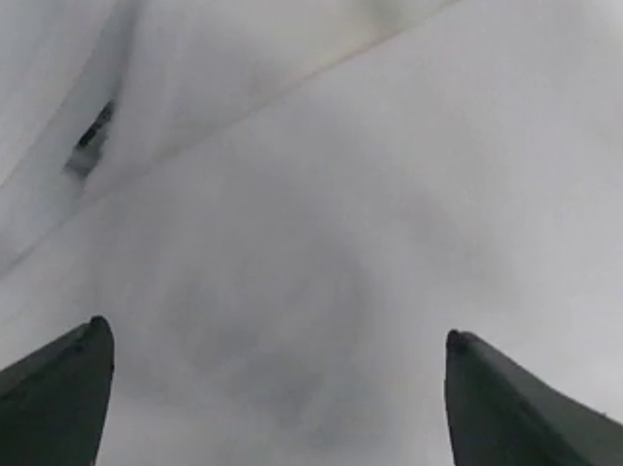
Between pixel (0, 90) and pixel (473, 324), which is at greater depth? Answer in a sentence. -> Checking pixel (0, 90) against pixel (473, 324), the farther from the camera turns out to be pixel (473, 324).
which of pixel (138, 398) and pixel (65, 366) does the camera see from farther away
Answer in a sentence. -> For pixel (138, 398) versus pixel (65, 366), the deeper object is pixel (138, 398).
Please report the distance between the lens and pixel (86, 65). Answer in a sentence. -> The distance between the lens and pixel (86, 65) is 0.180 m.
